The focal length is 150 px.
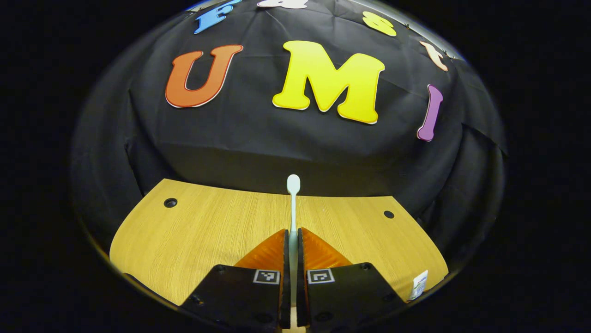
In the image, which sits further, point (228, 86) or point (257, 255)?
point (228, 86)

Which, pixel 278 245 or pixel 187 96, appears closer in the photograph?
pixel 278 245

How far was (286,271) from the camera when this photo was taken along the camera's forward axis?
7.4 cm

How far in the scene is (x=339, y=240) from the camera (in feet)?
1.164

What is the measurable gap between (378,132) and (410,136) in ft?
0.561

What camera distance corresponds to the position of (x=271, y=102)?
391 millimetres

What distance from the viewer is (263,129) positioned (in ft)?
1.367

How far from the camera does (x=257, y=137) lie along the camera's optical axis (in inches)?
16.68

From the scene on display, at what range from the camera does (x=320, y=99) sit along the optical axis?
39.2 centimetres

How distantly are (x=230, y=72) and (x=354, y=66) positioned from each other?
39.7cm

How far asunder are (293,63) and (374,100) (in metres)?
0.294

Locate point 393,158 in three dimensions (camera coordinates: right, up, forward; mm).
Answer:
(393, 54, 492)

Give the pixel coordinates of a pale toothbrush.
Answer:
(292, 194)

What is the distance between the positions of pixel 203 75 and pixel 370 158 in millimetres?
670

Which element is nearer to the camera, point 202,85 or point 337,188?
point 202,85

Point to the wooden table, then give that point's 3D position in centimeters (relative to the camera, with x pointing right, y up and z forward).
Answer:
(208,226), at (-23.2, -17.2, 32.1)

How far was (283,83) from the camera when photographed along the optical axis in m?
0.369

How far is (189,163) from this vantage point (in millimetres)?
430

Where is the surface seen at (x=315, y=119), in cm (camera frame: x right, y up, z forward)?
(6.3, 17.5, 42.1)
